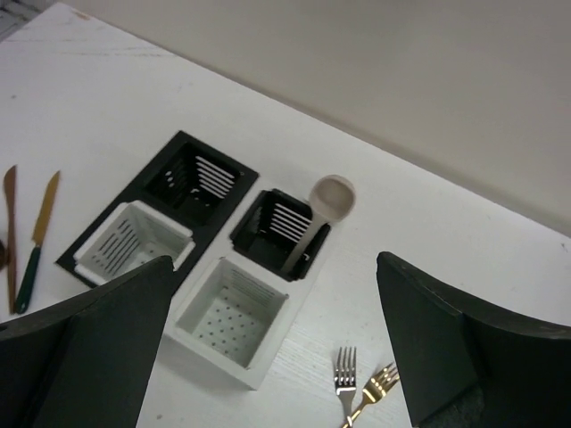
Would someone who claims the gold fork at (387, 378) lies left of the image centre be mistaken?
Yes.
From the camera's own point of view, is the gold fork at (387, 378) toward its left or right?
Right.
